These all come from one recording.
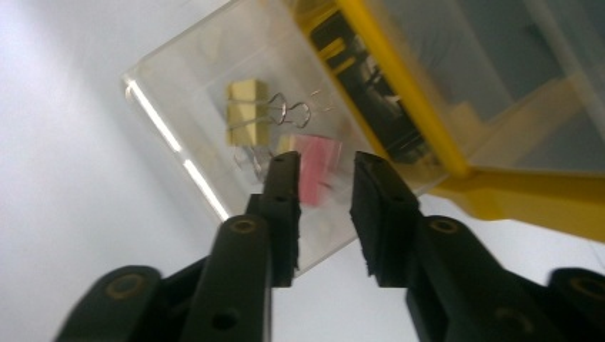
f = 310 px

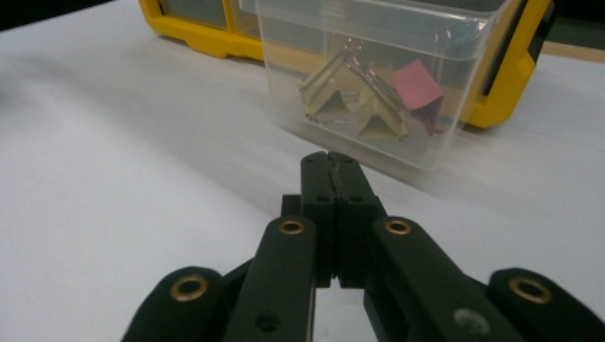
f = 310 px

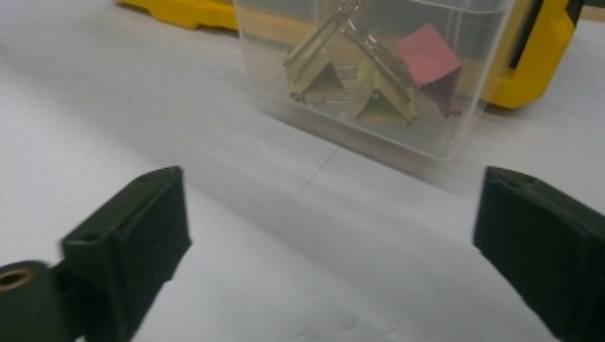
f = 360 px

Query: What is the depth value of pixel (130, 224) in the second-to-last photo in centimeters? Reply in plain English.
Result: Roughly 17.4 cm.
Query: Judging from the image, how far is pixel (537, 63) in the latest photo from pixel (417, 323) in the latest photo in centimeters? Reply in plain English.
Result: They're about 14.1 cm apart.
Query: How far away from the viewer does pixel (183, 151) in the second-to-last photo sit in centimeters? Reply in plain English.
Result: Roughly 22.0 cm.
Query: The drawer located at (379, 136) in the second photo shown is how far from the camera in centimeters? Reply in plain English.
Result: Looks like 17.3 cm.
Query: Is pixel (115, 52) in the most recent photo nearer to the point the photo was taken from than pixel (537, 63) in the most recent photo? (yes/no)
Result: No
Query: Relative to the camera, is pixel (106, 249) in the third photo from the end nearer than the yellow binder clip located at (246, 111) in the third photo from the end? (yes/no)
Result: No
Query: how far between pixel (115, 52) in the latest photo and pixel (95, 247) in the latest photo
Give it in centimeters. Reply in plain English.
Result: approx 28.1 cm
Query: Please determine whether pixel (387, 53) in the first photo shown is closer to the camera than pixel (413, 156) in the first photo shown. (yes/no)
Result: Yes
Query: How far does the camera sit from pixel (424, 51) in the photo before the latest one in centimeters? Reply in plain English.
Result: 12.4 cm, roughly.
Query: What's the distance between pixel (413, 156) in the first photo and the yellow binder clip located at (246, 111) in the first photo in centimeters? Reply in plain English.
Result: About 11.9 cm.
